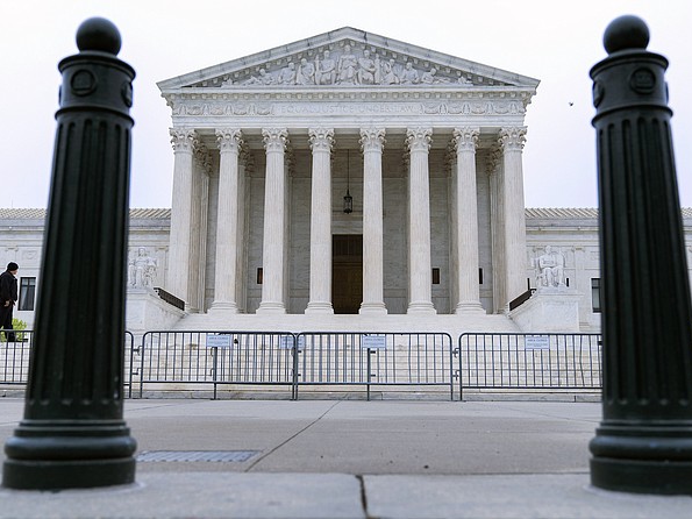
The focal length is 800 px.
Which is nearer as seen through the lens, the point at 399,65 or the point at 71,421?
the point at 71,421

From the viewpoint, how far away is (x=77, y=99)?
3879mm

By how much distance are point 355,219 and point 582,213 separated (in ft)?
59.9

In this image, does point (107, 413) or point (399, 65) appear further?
point (399, 65)

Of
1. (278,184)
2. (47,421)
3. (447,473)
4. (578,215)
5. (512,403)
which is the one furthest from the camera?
(578,215)

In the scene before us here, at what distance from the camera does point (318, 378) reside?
1973cm

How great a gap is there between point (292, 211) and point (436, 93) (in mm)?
11490

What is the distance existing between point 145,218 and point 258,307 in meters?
13.9

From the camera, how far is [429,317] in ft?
123

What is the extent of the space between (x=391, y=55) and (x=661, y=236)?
39.3 meters

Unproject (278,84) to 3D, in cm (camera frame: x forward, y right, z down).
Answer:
(4120, -347, -901)

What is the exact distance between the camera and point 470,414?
38.0ft

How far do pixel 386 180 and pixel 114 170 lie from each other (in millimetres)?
43912

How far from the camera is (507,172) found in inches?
1583

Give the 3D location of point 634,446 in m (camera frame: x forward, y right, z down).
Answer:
(3.51, 1.26, 0.81)

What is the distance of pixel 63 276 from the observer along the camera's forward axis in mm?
3684

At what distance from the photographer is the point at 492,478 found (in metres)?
4.28

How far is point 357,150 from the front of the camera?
46.0 m

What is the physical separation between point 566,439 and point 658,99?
4.18 metres

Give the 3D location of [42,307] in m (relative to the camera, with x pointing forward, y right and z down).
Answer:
(3.69, -1.41, 0.22)

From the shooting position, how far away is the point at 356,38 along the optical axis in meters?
41.7

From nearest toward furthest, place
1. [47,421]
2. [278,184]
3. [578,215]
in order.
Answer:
[47,421] → [278,184] → [578,215]

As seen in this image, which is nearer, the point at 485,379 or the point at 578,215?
the point at 485,379
